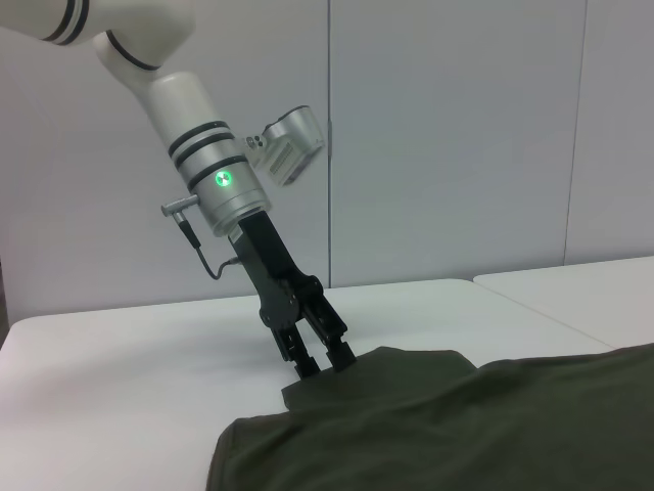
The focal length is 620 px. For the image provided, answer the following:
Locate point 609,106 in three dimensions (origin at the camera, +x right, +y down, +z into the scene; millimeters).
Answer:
(414, -210, 935)

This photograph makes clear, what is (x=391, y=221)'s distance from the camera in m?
0.869

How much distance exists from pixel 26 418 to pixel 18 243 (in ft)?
0.958

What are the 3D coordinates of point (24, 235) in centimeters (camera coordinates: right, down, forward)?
(-35.7, -1.4, 72.3)

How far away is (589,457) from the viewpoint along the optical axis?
1.390 ft

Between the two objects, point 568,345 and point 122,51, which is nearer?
point 122,51

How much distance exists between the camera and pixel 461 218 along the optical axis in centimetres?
90.4

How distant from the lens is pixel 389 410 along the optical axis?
1.565 ft

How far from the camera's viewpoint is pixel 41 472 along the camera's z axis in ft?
1.390

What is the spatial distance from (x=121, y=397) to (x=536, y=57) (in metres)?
0.702

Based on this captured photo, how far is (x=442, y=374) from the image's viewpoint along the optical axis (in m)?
0.562

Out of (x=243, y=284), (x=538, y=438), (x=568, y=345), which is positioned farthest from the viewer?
(x=243, y=284)

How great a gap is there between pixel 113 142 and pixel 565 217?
0.663 metres

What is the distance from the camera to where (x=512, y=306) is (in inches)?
30.44

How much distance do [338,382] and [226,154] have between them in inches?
8.75

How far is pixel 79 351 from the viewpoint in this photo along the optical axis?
63.2cm

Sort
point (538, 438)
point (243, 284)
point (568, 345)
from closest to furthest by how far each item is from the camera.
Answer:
point (538, 438) → point (568, 345) → point (243, 284)

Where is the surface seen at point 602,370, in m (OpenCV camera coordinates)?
(0.243, 0.111, 0.564)

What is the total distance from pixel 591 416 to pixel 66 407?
419 millimetres

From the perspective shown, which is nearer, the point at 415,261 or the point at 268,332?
the point at 268,332

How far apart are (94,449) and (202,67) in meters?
0.467

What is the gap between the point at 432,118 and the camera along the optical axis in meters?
0.853

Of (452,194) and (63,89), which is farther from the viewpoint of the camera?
(452,194)
